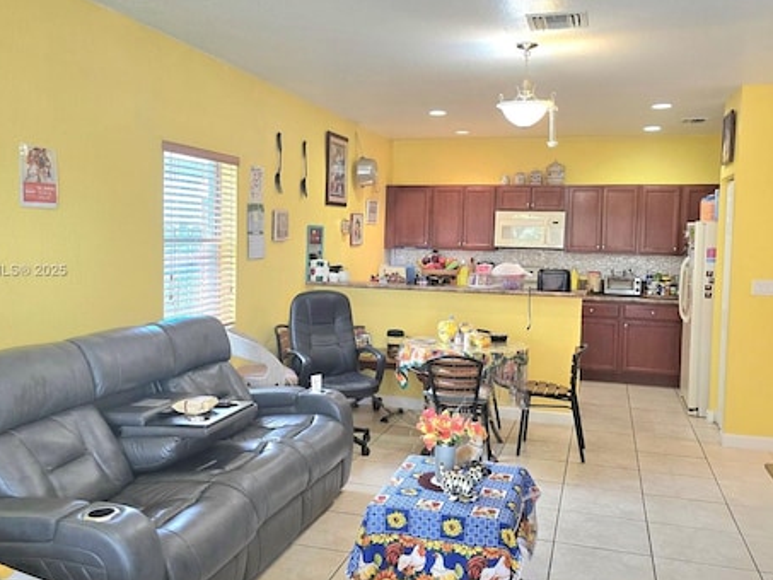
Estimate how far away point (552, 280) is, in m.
7.465
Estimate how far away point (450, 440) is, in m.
2.918
